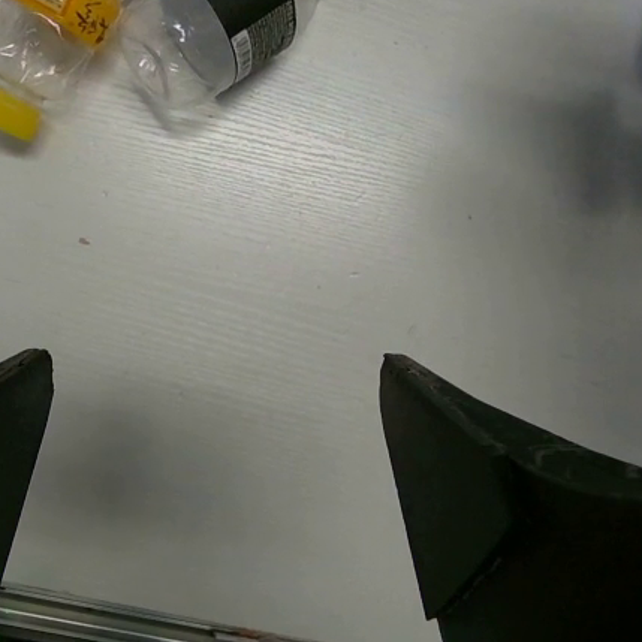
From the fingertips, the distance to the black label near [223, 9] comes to 19 cm.
